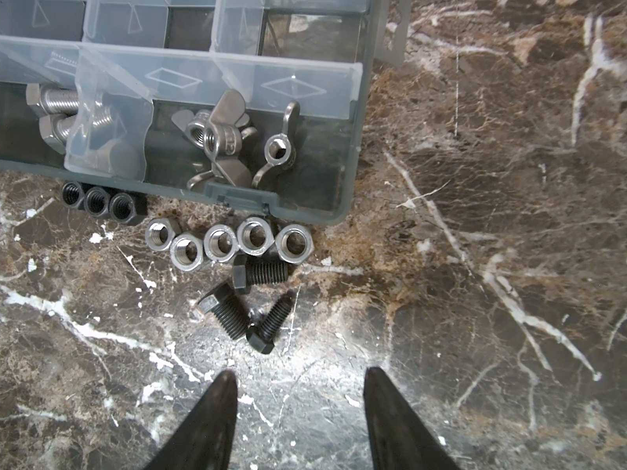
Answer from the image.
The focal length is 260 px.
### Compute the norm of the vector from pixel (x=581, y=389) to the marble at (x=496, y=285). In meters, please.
Roughly 0.071 m

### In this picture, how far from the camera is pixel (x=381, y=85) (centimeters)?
Roughly 17.2 cm

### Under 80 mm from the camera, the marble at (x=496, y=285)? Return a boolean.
False

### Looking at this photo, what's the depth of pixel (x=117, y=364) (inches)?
Roughly 7.6 in

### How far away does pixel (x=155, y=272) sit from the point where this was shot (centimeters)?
Roughly 19.0 cm

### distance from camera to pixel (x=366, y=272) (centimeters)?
Roughly 17.3 cm

